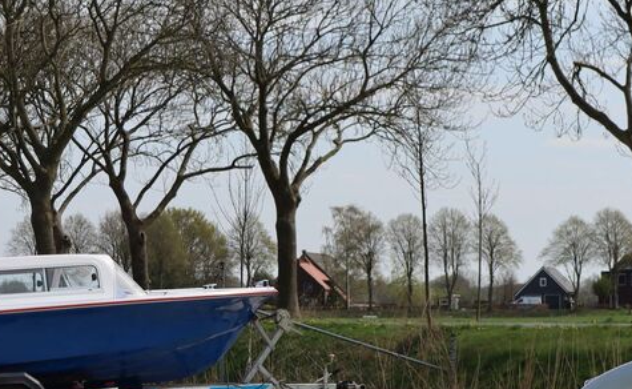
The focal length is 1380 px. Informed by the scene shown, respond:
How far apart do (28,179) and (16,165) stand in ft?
1.49

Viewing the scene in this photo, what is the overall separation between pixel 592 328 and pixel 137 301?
10.2 meters

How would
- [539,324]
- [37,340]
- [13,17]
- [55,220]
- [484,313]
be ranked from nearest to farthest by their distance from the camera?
[37,340] < [539,324] < [13,17] < [55,220] < [484,313]

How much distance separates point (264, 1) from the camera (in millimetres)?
37145

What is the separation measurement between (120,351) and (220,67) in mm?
20987

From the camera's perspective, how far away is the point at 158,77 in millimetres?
38644

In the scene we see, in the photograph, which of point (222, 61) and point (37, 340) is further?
point (222, 61)

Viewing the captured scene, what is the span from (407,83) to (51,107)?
9905 millimetres

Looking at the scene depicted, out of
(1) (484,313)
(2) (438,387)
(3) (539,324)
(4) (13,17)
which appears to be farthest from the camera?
(1) (484,313)

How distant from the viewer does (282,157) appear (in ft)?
125

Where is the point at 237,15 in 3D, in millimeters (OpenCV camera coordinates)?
(-2093, -4766, 36874)

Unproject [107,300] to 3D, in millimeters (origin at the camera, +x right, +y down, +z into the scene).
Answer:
(-2374, 1201, 15600)

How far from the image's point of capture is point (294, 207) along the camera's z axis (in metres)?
38.3

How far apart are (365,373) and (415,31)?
54.9 ft

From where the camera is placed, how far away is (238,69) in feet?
122

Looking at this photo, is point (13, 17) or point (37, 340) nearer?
point (37, 340)

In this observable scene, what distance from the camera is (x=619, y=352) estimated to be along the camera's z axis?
20.2m

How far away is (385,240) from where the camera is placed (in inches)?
3142

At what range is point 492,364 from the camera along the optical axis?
2274cm

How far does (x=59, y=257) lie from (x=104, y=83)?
18.1 m

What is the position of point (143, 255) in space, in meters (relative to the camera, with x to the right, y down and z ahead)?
(-5.19, 1.81, 41.22)

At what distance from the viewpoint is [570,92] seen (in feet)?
94.9
